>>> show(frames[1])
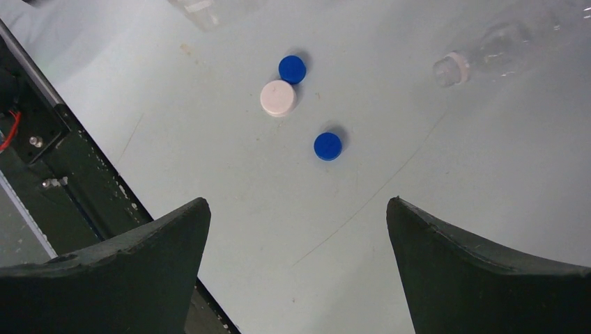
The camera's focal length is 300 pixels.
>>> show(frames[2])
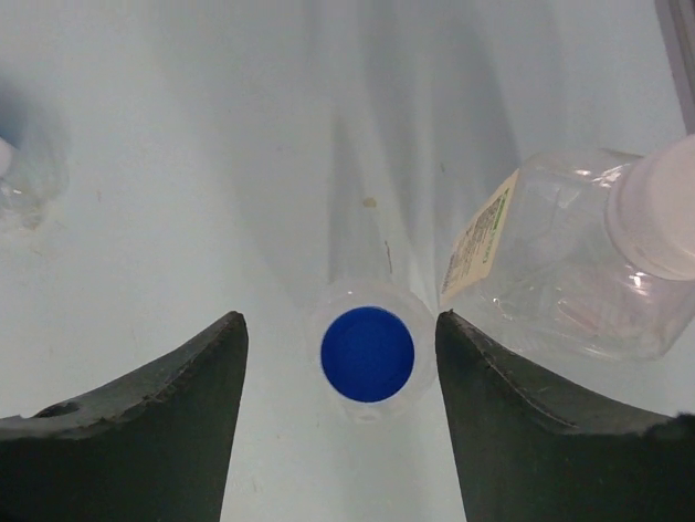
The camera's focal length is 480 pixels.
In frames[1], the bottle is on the right.
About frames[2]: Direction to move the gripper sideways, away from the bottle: left.
